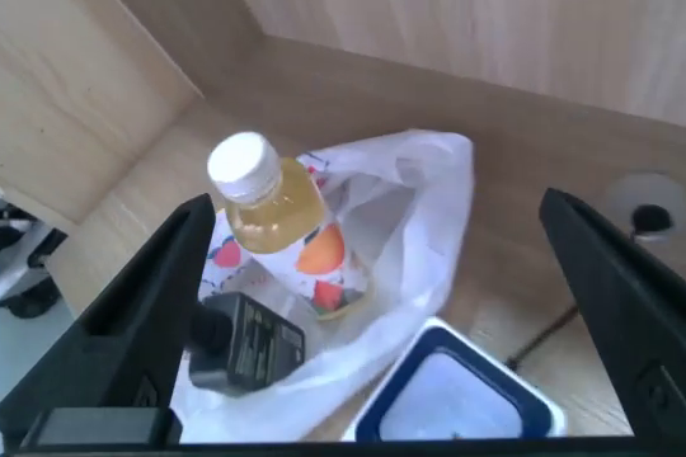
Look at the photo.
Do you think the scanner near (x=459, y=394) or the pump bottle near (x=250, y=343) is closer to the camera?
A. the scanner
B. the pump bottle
A.

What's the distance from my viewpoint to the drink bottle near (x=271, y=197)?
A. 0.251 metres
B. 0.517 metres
A.

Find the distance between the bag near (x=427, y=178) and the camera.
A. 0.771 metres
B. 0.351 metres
B.

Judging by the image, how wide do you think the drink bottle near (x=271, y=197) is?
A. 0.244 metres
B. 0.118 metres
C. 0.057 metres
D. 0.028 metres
C.

